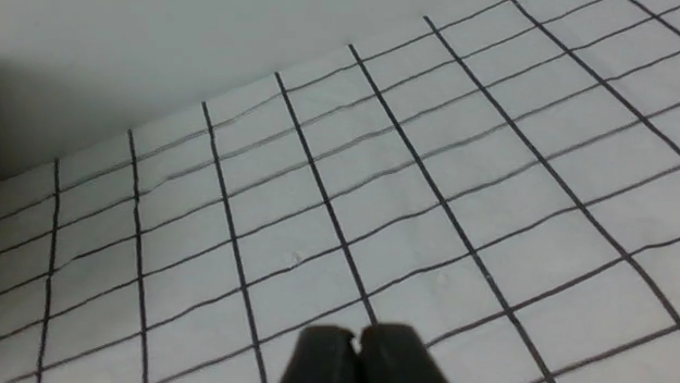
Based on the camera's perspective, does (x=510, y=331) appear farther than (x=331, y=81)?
No

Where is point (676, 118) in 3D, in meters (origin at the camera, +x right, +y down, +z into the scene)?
(0.147, -0.032, 0.435)

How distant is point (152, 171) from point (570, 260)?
0.871 ft

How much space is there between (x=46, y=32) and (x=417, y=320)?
307mm

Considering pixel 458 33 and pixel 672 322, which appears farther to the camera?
pixel 458 33

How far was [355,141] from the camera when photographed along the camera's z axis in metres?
0.509

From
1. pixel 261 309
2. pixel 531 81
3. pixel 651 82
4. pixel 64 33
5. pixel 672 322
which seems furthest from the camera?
pixel 64 33

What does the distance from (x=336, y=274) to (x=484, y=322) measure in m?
0.076

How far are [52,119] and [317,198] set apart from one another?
207 mm

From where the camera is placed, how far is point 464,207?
43.3cm

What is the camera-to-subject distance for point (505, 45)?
0.539 metres

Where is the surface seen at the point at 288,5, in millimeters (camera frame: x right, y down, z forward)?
(-31, -111, 584)

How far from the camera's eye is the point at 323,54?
1.984 ft

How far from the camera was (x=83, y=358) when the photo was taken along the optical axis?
43.6 cm

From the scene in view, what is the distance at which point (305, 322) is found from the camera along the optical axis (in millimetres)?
406

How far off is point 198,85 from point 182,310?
200mm

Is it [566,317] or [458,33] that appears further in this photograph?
[458,33]

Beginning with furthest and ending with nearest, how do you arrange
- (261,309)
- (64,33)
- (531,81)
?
1. (64,33)
2. (531,81)
3. (261,309)

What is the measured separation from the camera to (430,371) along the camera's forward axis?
0.335 feet

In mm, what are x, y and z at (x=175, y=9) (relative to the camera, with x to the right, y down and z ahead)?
(-96, -107, 573)

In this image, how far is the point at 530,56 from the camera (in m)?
0.520

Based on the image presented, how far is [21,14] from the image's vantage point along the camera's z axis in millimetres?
559

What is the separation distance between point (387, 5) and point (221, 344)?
0.266 meters
